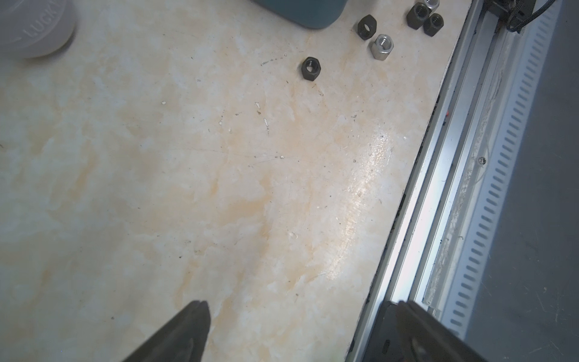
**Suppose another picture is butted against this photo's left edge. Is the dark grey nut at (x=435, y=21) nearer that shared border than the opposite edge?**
no

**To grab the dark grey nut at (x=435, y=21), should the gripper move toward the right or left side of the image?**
right

